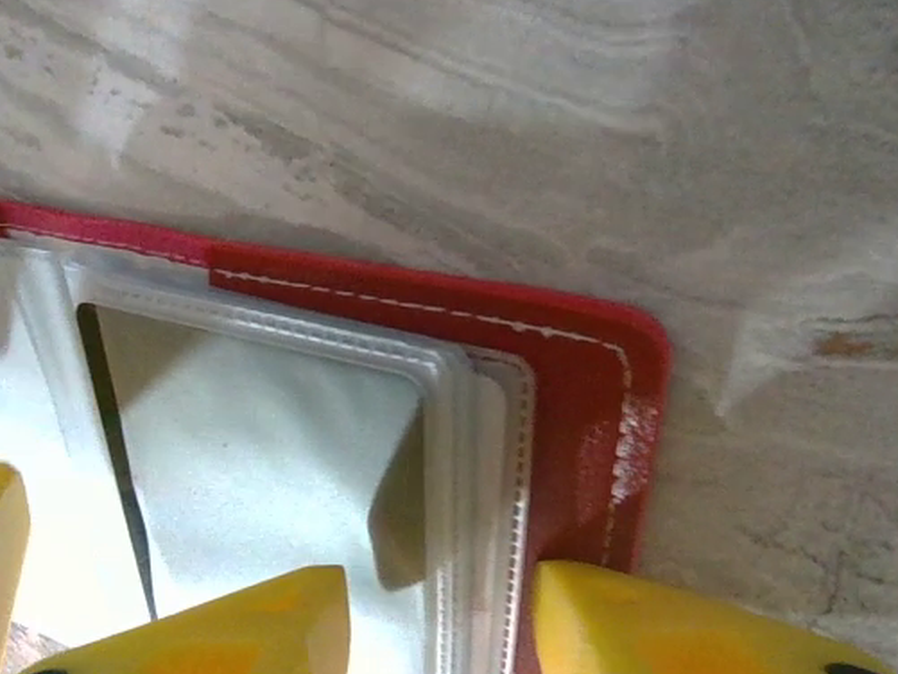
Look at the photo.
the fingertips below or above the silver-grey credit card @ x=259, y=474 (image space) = Below
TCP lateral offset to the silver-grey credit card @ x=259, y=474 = Left 2.6 cm
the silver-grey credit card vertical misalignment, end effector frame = Up 1.2 cm
